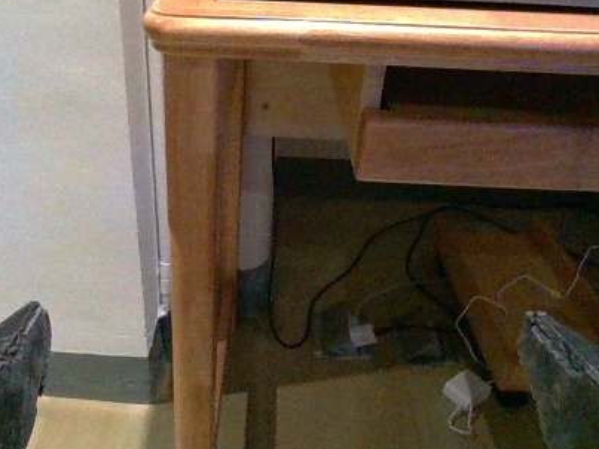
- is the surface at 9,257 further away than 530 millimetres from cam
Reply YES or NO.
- YES.
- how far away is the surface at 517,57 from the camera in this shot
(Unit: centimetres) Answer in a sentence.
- Measured from the camera, the surface at 517,57 is 37.3 centimetres away.
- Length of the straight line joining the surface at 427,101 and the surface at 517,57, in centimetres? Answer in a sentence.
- A string stretched from the surface at 427,101 to the surface at 517,57 would measure 5.9 centimetres.
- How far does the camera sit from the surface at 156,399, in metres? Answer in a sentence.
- The surface at 156,399 appears at a camera distance of 1.021 metres.
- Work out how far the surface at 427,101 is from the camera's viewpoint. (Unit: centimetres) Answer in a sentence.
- The surface at 427,101 sits 39.8 centimetres from the camera.
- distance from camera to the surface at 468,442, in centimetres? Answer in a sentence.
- The surface at 468,442 appears at a camera distance of 103.0 centimetres.
